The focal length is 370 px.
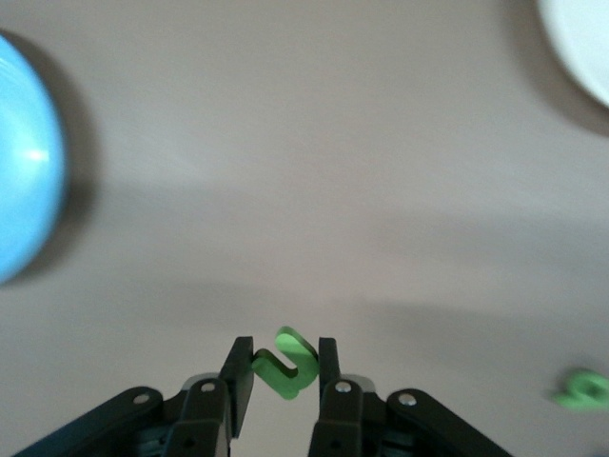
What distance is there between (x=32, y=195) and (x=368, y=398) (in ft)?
0.921

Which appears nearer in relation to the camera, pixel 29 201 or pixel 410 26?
pixel 410 26

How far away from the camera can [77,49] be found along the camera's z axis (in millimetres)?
263

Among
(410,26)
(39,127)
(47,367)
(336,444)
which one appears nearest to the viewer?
(336,444)

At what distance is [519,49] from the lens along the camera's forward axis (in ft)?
0.774

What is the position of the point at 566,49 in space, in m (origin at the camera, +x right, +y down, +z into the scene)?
(0.150, -0.105, 0.211)

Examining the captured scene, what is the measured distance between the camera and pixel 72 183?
27.3cm

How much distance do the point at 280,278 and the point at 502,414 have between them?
0.615 feet

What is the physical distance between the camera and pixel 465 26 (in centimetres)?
23.8

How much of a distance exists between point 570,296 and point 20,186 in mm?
401

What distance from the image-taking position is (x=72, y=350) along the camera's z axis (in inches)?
11.34

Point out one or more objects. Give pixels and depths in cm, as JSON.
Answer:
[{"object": "small curved green letter", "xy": [285, 371], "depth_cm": 15.2}, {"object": "blue plate", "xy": [19, 161], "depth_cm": 26.9}, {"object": "cream plate", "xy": [579, 39], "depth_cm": 21.4}]

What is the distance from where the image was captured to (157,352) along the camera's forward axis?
0.281m

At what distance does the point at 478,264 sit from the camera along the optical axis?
253 millimetres

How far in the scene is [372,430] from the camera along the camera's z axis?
10.6 centimetres

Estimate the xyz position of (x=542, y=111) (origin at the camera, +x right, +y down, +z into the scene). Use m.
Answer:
(0.154, -0.079, 0.239)

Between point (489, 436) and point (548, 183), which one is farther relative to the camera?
point (489, 436)

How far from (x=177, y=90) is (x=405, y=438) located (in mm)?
253
